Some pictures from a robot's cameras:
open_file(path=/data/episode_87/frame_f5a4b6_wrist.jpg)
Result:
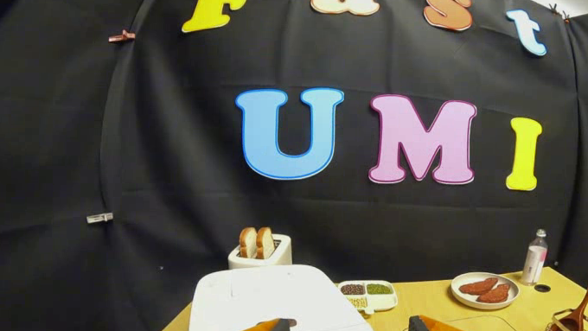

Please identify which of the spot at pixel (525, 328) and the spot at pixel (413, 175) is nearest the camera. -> the spot at pixel (525, 328)
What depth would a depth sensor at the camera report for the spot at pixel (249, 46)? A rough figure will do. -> 84 cm
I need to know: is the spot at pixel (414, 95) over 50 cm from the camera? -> yes
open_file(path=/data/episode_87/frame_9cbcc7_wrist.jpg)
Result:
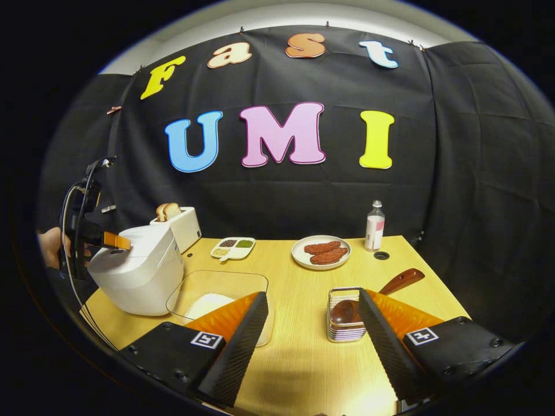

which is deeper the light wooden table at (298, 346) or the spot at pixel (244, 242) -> the spot at pixel (244, 242)
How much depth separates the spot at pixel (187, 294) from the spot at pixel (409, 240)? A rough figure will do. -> 40 cm
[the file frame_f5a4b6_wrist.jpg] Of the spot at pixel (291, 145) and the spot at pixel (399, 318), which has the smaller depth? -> the spot at pixel (399, 318)
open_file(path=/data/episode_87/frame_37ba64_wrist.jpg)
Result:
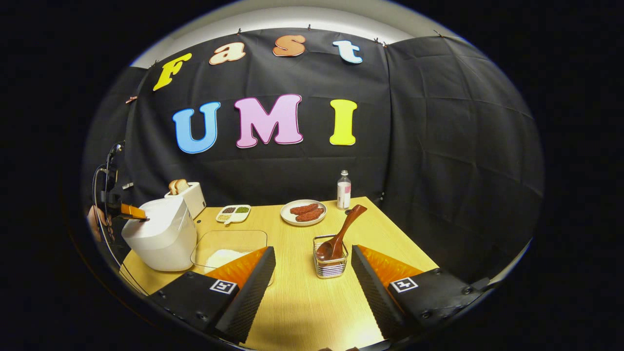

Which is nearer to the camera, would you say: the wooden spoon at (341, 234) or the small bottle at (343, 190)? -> the wooden spoon
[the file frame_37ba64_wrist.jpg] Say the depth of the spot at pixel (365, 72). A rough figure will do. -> 79 cm
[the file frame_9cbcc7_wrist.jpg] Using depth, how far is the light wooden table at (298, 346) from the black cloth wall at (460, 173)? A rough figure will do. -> 95 cm
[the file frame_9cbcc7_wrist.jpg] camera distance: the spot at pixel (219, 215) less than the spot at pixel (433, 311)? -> no
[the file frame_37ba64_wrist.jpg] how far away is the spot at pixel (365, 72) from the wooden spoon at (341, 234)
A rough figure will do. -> 111 cm
